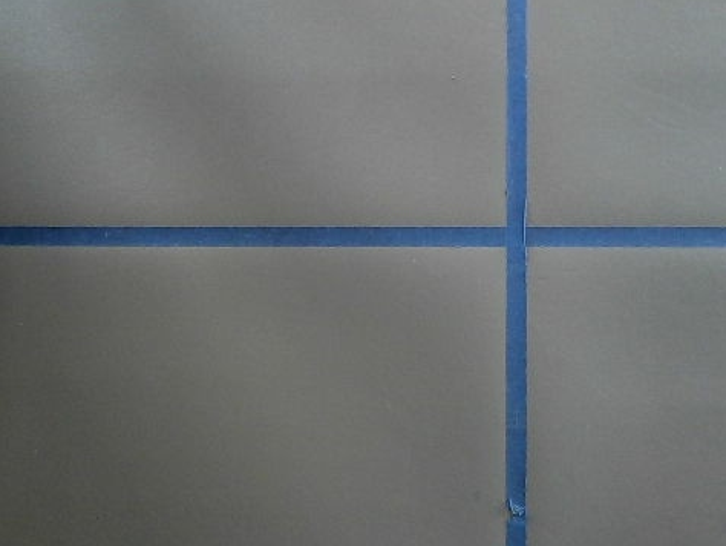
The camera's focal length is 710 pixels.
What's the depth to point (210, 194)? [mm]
Approx. 362 millimeters

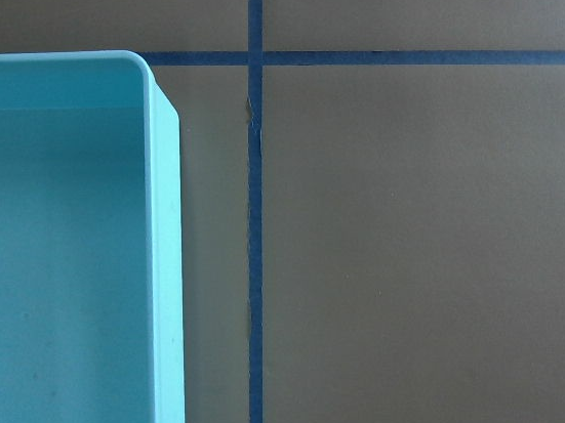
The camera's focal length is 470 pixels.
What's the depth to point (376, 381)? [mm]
Approx. 356 millimeters

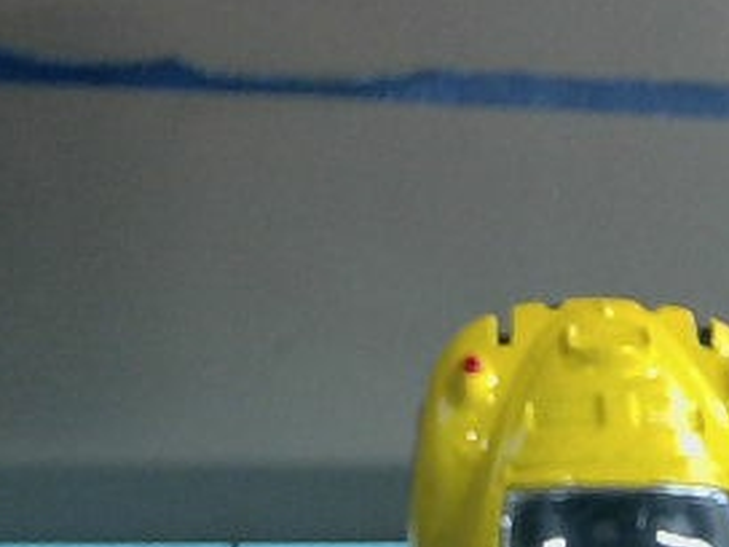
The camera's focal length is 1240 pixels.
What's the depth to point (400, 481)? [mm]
Approx. 337 millimeters

